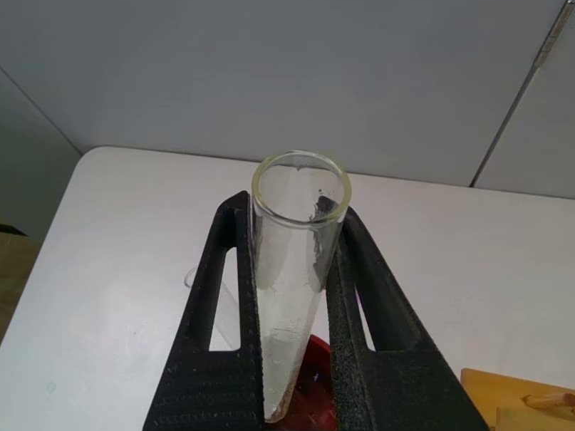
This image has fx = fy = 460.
### How far into the scene is pixel (487, 408), counting from the camera?
A) 33.4 cm
B) 16.7 cm
A)

### How far into the scene is the red cup @ (318, 386), counting from the camera?
A) 35.1 cm
B) 16.9 cm
A)

### How far into the scene is pixel (511, 226), counting from the camera?
A) 40.6 cm
B) 76.1 cm
C) 21.6 cm
D) 11.5 cm
A)

### How far into the scene is pixel (462, 97), counting from the camera?
A) 20.9 cm
B) 32.0 cm
B)

### How far into the scene is pixel (557, 300), counting from the camera?
A) 37.6 cm
B) 58.5 cm
C) 24.2 cm
A)

